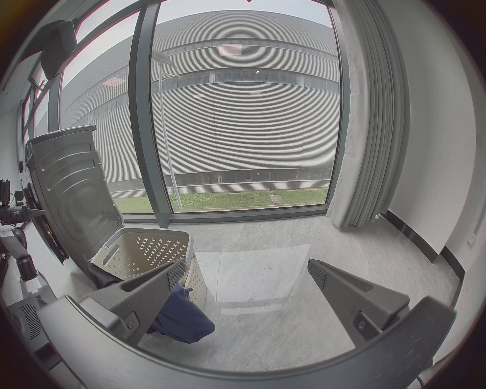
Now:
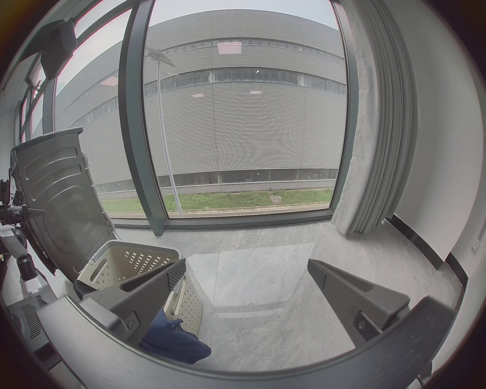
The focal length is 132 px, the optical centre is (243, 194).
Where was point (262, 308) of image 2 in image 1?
[262, 291]
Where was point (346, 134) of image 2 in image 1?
[339, 133]
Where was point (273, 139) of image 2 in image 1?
[271, 138]
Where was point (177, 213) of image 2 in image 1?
[179, 210]
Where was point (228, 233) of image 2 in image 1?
[230, 226]
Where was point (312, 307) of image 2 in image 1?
[307, 291]
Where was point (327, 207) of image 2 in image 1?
[323, 202]
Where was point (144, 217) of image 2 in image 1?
[151, 212]
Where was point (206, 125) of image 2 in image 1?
[210, 126]
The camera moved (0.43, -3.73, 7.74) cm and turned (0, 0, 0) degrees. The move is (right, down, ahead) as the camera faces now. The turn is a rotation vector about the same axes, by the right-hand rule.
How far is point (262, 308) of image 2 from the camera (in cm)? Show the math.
In image 1: (262, 291)
Lens distortion: too large to triangulate
Depth ≈ 46.8 cm
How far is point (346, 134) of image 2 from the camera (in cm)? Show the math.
In image 1: (339, 133)
Lens distortion: too large to triangulate
Depth ≈ 78.4 cm
